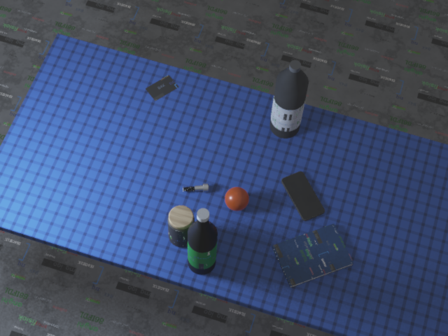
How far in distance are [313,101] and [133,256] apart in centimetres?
141.6

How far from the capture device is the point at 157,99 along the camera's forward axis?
2.730 m

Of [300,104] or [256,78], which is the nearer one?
[300,104]

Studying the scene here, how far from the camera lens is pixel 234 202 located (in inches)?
98.98

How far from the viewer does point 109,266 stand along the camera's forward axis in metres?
3.309

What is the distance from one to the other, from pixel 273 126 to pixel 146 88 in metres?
0.400

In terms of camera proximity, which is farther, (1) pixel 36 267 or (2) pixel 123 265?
(1) pixel 36 267

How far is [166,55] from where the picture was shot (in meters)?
3.752

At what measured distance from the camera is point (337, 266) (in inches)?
97.74

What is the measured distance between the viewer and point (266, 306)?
95.83 inches

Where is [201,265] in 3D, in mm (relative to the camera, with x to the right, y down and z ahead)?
(-60, 256, 2413)

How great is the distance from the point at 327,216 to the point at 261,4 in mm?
1568

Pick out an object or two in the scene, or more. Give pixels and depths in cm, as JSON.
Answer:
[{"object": "bottle", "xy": [288, 101], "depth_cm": 250.4}]

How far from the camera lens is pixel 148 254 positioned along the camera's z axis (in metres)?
2.494

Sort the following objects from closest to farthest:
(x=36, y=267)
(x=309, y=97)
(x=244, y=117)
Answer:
(x=244, y=117)
(x=36, y=267)
(x=309, y=97)

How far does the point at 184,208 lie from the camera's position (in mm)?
2421

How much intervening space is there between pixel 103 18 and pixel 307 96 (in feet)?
2.990

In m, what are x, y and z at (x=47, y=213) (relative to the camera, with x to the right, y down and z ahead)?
(-0.486, 0.125, 2.543)
